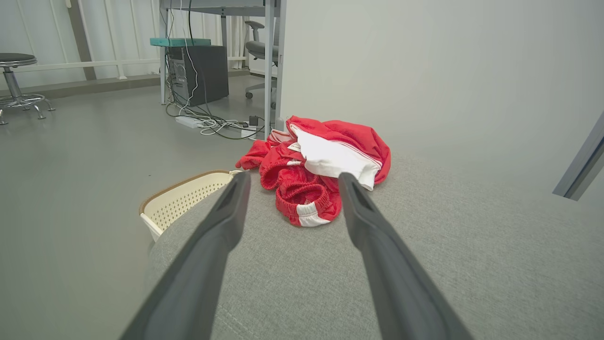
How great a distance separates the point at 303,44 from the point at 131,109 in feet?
6.117

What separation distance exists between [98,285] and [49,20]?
240.5 centimetres

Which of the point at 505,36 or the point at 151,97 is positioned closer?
the point at 505,36

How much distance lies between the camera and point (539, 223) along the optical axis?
0.296 metres

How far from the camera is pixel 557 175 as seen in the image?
0.614m

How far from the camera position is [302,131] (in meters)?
0.361

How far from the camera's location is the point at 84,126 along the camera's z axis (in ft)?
5.436

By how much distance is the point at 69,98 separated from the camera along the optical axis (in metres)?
2.190

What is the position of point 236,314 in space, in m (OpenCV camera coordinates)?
(-0.058, 0.134, 0.203)

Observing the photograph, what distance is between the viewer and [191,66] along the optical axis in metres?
1.875

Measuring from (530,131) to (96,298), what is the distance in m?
1.232

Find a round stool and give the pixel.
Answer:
(16, 59)

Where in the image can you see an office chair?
(256, 46)

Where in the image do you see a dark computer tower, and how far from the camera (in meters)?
(202, 72), 1.973 meters

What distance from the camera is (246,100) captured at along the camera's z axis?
2.216 m

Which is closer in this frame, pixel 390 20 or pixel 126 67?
pixel 390 20

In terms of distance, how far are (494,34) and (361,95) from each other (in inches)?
15.71

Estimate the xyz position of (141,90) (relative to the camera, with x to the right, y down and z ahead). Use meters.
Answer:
(-1.840, -0.843, 2.632)

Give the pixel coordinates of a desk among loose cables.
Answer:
(207,124)

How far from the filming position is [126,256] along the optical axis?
68.1 centimetres

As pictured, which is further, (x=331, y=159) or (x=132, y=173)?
(x=132, y=173)
